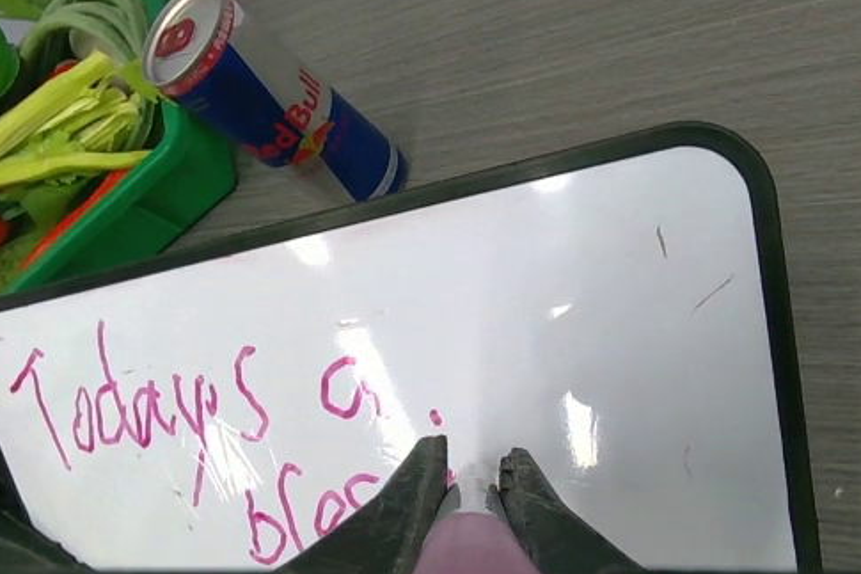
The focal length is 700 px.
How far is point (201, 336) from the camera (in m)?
0.226
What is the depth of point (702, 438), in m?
0.180
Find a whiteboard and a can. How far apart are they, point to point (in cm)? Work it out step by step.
Whiteboard: pixel (196, 409), depth ≈ 23.6 cm
Can: pixel (212, 59), depth ≈ 28.6 cm
Gap across the image ≈ 14.4 cm
Depth gap = 28.6 − 23.6 = 5.0 cm
Total distance = √(gap across the image² + depth gap²) = √(14.4² + 5.0²) = 15.2 cm
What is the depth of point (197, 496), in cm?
24.7
